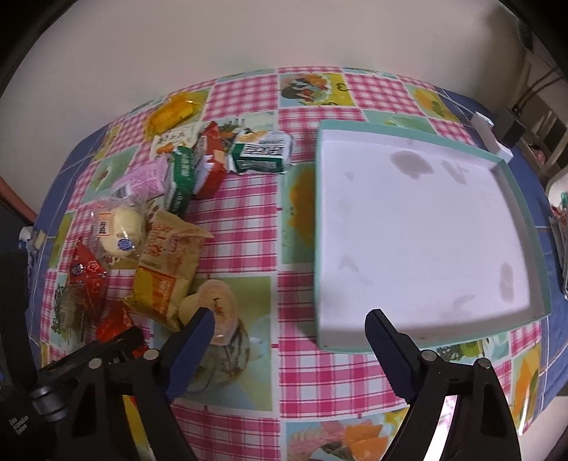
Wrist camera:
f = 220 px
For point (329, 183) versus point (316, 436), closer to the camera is point (316, 436).
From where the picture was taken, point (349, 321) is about 161 mm away.
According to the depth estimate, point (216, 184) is 205 mm from the camera.
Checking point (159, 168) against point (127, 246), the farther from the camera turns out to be point (159, 168).
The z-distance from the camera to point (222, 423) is 132 mm.
